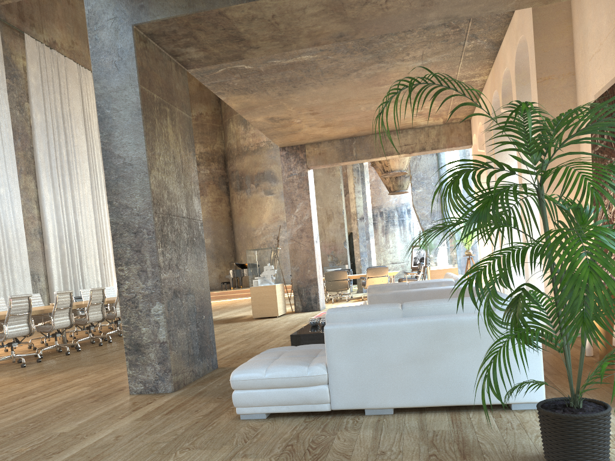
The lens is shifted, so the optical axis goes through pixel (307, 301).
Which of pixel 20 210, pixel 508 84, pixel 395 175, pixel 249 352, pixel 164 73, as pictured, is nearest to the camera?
pixel 164 73

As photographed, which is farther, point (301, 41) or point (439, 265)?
point (439, 265)

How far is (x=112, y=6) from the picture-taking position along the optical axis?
463 centimetres

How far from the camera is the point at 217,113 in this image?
2781 centimetres

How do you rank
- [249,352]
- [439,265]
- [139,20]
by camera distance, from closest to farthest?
[139,20] < [249,352] < [439,265]

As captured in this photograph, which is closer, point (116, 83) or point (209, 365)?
point (116, 83)

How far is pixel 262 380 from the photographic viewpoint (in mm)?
3593

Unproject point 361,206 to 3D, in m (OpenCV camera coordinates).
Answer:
(1.86, -3.28, 18.09)

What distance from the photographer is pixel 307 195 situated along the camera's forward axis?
479 inches

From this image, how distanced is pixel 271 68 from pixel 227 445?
5.93 metres

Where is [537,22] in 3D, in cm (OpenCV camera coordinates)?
(242, -294, 555)

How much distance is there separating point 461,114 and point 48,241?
12182 mm

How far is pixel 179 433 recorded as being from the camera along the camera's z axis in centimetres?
350

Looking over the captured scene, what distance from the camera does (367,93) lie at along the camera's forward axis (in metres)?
8.89

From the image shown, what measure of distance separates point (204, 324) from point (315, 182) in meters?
14.3

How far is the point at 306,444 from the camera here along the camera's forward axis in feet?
9.98

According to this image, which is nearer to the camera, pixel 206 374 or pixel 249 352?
pixel 206 374

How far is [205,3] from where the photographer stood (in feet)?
14.6

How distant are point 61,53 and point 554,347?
19.5 metres

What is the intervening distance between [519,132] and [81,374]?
5687 mm

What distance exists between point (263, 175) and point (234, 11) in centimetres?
2189

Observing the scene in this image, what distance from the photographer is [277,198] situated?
85.4 feet

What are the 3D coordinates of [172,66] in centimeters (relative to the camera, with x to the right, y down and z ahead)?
(-137, -237, 533)
